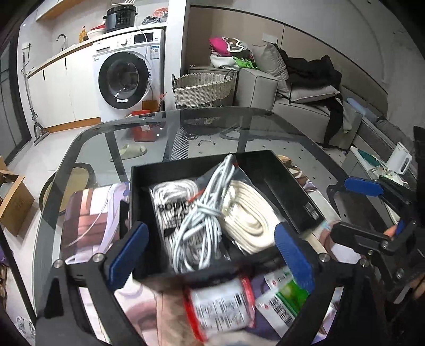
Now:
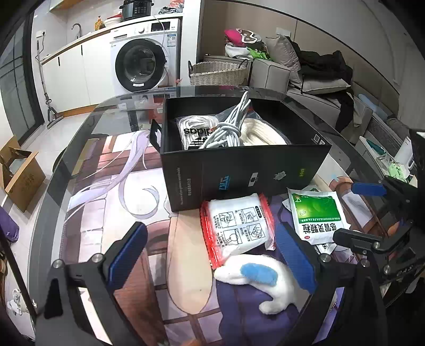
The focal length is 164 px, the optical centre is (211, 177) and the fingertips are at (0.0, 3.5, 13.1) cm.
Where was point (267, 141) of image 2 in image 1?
[252, 213]
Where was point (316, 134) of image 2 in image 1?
[308, 202]
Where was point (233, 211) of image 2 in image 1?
[214, 301]
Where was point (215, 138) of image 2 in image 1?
[192, 222]
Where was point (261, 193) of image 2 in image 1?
[244, 270]
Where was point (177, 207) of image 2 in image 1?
[161, 288]
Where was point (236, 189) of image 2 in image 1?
[217, 277]
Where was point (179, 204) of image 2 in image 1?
[162, 286]
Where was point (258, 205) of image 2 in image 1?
[238, 291]
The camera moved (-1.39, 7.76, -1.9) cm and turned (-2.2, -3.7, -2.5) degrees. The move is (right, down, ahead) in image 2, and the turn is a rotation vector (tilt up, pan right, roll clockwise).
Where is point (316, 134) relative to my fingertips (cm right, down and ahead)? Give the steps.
In image 1: (308, 202)
Lens distortion: too large to triangulate
Depth ≈ 16.3 cm
Right of the camera ≈ 12.6 cm
Down from the camera ≈ -5.2 cm
Offset = (right, down, depth) - fingertips = (12.6, -5.2, 16.3) - (0.0, 3.5, 13.1) = (12.6, -8.7, 3.2) cm
Would the fingertips close on that exact spot? no
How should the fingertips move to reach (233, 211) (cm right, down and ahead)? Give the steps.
In image 1: (214, 301)
Lens distortion: too large to triangulate
Depth ≈ 13.9 cm
Right of the camera = (x - centre x) · depth / focal length = (233 - 211) · 13.9 / 164 = 1.9 cm
Down from the camera = (y - centre y) · depth / focal length = (211 - 177) · 13.9 / 164 = 2.9 cm
Offset = (right, down, depth) - fingertips = (1.9, 2.9, 13.9) - (0.0, 3.5, 13.1) = (1.9, -0.6, 0.8) cm
Would the fingertips close on that exact spot? maybe
